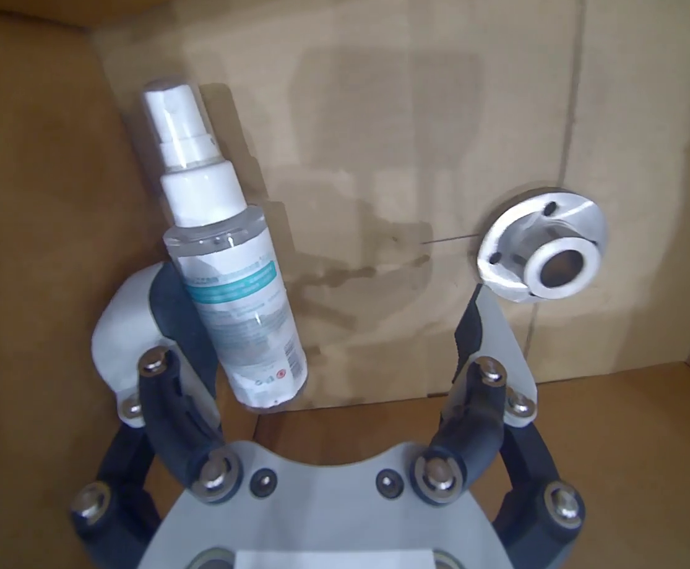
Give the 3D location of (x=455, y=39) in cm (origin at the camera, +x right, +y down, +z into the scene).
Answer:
(4.0, -8.8, 10.1)

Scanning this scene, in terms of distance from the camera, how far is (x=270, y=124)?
0.373 feet

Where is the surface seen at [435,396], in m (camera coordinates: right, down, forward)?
(0.061, 0.075, 0.202)

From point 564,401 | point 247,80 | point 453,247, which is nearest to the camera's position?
point 247,80

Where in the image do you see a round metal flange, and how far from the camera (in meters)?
[541, 250], 0.121 meters

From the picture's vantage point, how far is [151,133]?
0.370 ft

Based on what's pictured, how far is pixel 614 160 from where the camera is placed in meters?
0.125

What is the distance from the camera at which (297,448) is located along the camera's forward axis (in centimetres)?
18.6

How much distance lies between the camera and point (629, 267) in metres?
0.151

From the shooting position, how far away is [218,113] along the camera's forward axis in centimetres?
11.1

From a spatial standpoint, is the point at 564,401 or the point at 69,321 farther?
the point at 564,401

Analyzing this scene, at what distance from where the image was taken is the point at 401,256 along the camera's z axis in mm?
147

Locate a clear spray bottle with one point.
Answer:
(234, 292)

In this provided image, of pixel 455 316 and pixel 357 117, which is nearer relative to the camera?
pixel 357 117

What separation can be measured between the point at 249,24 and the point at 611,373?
27.0 cm

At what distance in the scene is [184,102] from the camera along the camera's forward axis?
8.5 centimetres

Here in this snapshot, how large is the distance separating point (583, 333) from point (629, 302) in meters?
0.029

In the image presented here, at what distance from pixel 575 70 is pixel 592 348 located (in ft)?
0.501
